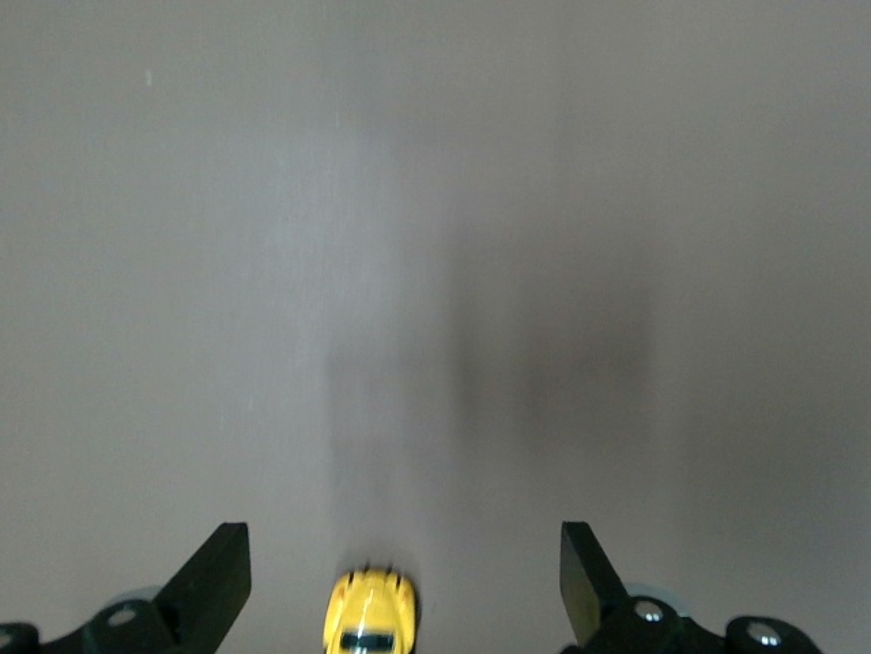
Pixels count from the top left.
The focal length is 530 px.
1. Estimate how much forward motion is left before the fingertips draw level with the car at pixel (369, 617).
A) 2.6 cm B) 12.9 cm C) 7.6 cm D) 4.5 cm
C
2. The car at pixel (369, 617) sideways from the fingers: how far?
A) 2.3 cm left B) 2.3 cm right
A
3. Homework: given the wrist camera view, must the robot's hand move up or down to point directly at the car at pixel (369, 617)?
A) up B) down
B
